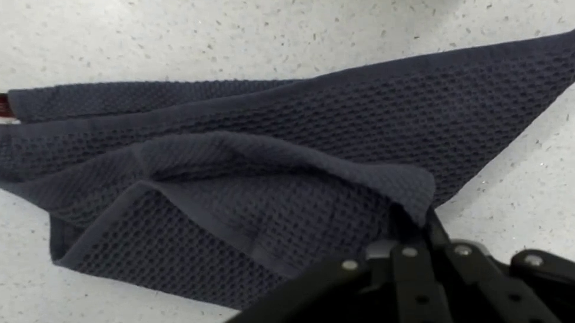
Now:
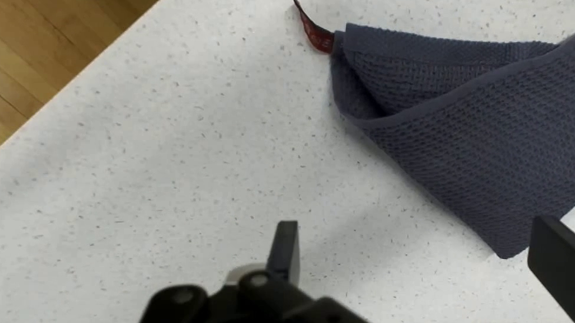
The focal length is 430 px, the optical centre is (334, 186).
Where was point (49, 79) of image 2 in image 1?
hidden
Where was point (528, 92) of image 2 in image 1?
[280, 120]
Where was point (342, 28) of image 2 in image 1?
[26, 86]
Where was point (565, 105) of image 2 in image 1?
[337, 126]
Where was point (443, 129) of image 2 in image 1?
[166, 187]
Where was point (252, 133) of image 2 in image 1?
out of view
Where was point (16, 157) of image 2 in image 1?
out of view
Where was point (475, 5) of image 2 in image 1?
[184, 26]
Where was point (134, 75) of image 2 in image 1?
out of view
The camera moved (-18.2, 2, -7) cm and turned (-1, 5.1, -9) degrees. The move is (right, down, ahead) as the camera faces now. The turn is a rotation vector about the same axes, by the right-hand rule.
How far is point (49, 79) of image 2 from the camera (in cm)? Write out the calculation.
Same point in image 1: hidden, so can't triangulate
Depth ≈ 107.2 cm
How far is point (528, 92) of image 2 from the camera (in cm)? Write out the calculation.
Same point in image 1: (280, 120)
Lens distortion: small
With the camera's turn undone = (280, 120) rotated by (1, -5.1, 9) degrees = (252, 101)
Disparity in x = 252 - 528 = -276 px
Pixels from centre = 252 - 334 = -82 px
Depth = (focal length × move right - pixels from centre × move ahead) / disparity = (430 × (-18.2) - (-82) × (-7)) / (-276) = (-7826 - 574) / (-276) = -8400 / (-276) = 30.4 cm
